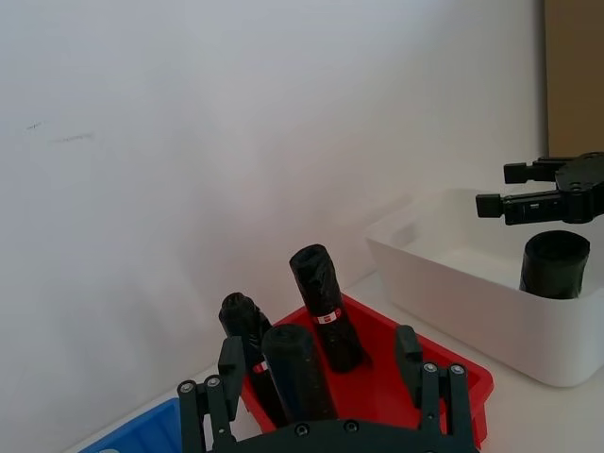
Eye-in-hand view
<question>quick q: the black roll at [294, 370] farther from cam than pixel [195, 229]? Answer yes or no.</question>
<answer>No</answer>
